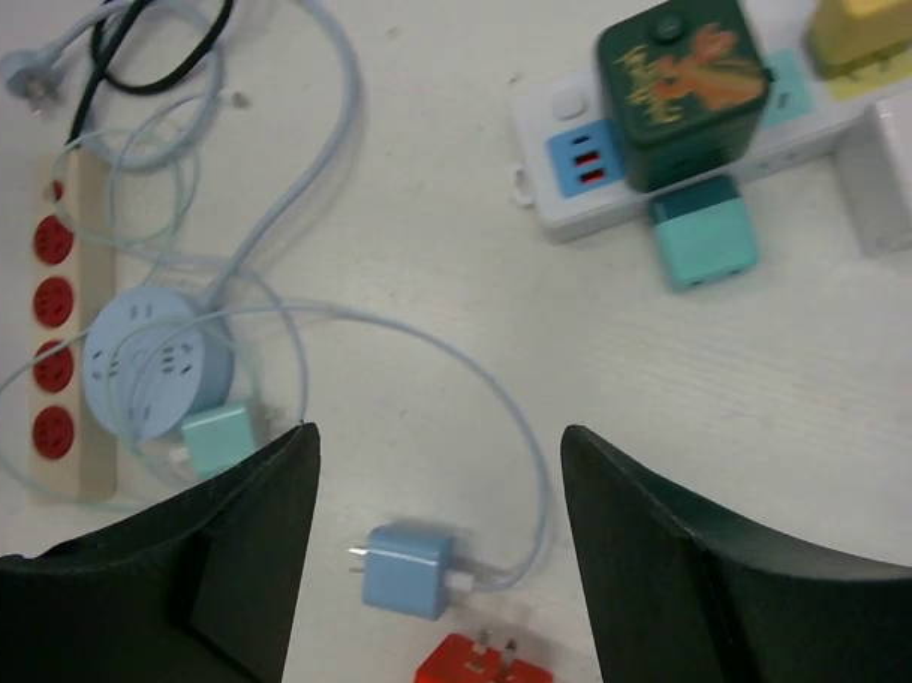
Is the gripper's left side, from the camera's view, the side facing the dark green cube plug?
no
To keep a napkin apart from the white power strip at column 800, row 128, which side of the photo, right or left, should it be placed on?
left
